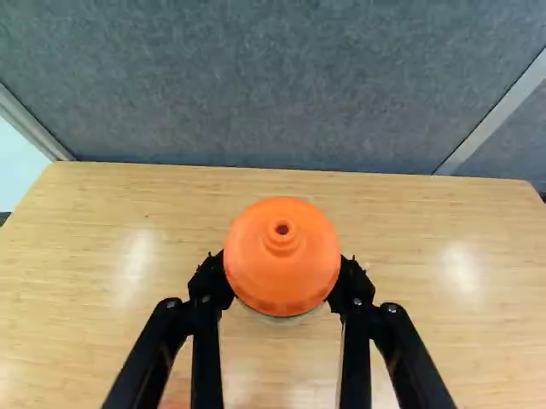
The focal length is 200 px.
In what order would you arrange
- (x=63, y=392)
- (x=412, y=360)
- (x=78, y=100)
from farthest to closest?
(x=78, y=100) > (x=63, y=392) > (x=412, y=360)

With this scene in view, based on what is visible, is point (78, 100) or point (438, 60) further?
point (78, 100)

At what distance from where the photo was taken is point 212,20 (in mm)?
253

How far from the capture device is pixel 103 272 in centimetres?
32.2

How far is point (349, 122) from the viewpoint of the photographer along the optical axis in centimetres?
36.9

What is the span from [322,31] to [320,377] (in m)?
0.449

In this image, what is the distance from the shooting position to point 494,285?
323 millimetres

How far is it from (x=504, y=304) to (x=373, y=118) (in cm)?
37.1

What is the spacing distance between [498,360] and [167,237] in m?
0.539

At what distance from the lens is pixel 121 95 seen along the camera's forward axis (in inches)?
13.22

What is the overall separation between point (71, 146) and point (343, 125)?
0.572 metres

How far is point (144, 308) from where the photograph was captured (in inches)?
11.74

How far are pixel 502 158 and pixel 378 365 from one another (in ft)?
1.657

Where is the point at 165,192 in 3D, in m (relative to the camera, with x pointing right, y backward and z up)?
(-0.229, -0.404, 0.043)

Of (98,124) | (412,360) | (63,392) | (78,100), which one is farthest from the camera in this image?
(98,124)

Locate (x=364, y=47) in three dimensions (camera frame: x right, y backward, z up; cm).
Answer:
(11.6, -27.2, 22.8)

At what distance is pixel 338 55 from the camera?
282 mm

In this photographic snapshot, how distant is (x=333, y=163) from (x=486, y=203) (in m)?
0.322

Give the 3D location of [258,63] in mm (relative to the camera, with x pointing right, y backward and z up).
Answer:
(-32, -294, 219)

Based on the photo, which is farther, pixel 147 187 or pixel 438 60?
pixel 147 187

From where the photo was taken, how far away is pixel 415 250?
1.155 feet

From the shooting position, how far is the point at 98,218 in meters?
0.370

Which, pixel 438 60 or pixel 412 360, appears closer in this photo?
pixel 412 360
